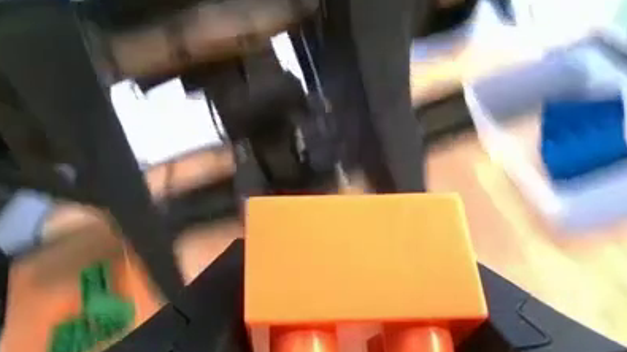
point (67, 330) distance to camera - 487 millimeters
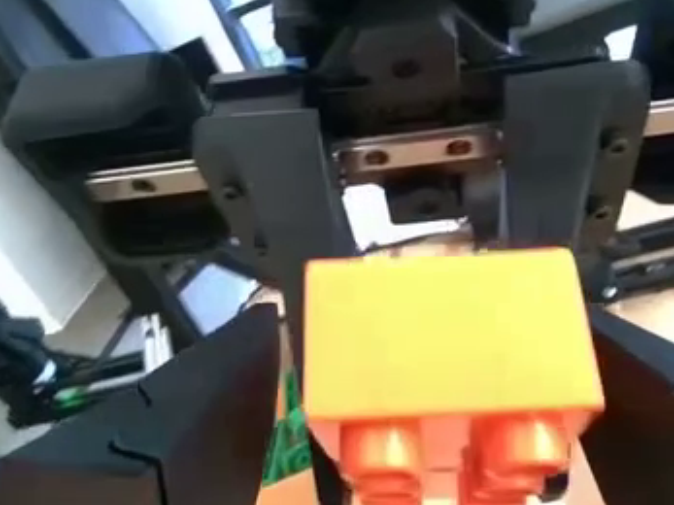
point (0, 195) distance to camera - 2868 millimeters
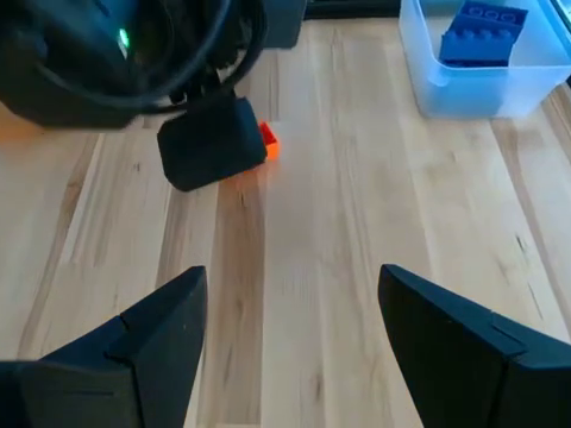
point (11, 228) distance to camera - 331 millimeters
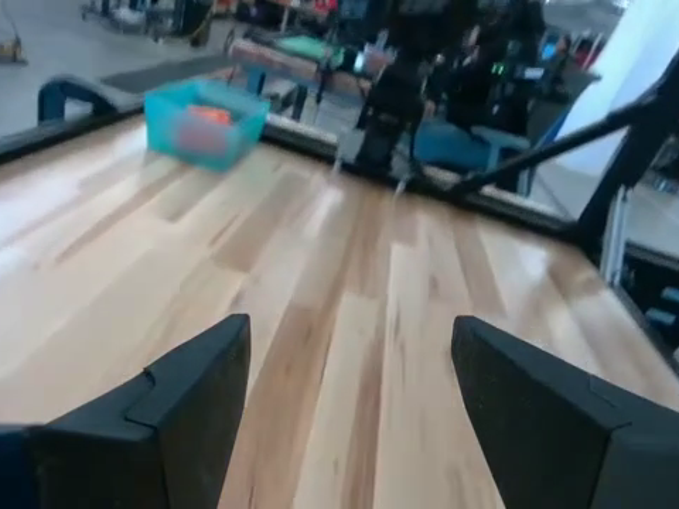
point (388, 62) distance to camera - 666 millimeters
